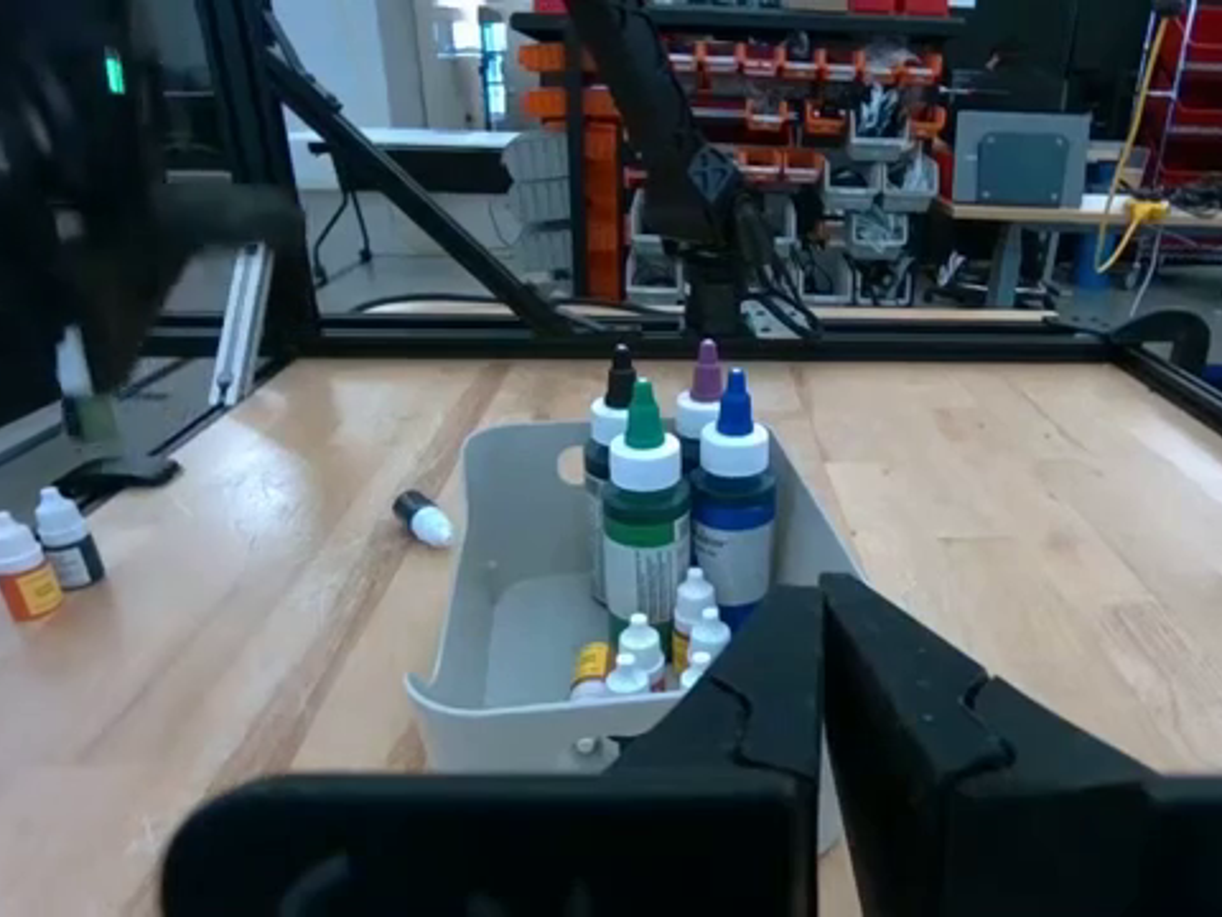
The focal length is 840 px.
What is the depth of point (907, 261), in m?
2.124
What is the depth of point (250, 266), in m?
0.632
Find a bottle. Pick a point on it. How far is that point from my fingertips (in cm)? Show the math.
Where the fingertips would meet: pixel (819, 599), depth ≈ 10.9 cm
Bottle: pixel (737, 485), depth ≈ 32.3 cm
Ahead = object depth − fingertip depth = 32.3 − 10.9 = 21.4 cm
Right of the fingertips ≈ -1.1 cm
Down from the fingertips ≈ -0.8 cm
Straight-line distance = √(ahead² + right² + down²) = √(21.4² + (-1.1)² + (-0.8)²) = 21.4 cm
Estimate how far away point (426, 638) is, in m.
0.362
